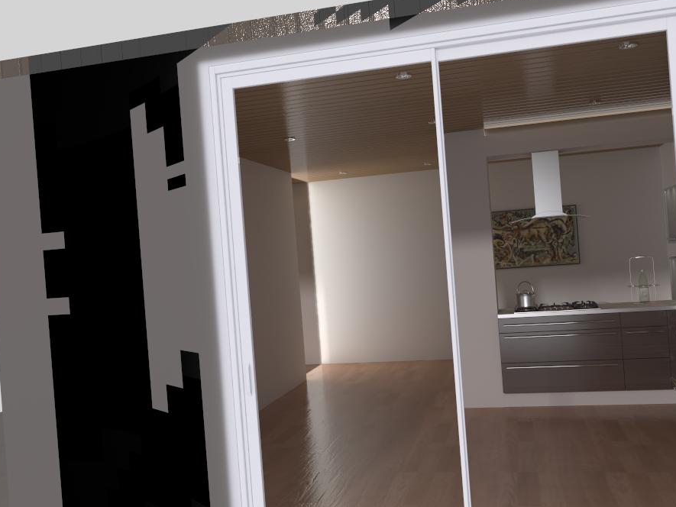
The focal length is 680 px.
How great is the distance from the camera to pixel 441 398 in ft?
23.2

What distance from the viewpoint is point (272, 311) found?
25.6ft

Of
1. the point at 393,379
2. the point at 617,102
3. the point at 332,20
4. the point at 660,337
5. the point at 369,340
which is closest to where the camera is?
the point at 332,20

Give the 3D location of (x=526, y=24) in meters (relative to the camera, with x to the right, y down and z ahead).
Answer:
(0.87, -1.06, 3.10)

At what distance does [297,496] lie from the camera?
4511 mm

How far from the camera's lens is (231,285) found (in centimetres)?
350

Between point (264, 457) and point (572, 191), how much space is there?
228 inches

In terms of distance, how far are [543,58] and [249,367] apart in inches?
101

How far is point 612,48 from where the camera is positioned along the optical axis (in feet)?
13.2

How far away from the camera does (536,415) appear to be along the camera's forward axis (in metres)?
6.09

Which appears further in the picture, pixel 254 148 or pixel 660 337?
pixel 254 148

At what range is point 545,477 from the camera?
448cm

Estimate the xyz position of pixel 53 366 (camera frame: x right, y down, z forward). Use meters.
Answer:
(-1.57, 0.62, 3.76)

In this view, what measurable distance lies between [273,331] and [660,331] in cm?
405

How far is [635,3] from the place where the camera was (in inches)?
117

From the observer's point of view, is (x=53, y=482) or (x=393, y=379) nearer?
(x=53, y=482)

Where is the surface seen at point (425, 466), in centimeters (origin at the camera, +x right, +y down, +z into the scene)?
(63, 155, 491)

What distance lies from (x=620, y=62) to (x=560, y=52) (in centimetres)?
60

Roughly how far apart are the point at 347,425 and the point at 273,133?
2.76 m

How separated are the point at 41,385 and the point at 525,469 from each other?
317 centimetres

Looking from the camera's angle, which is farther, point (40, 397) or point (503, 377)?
point (503, 377)

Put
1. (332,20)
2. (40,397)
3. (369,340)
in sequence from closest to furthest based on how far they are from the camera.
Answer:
(332,20) < (40,397) < (369,340)

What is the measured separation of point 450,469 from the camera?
4.80m
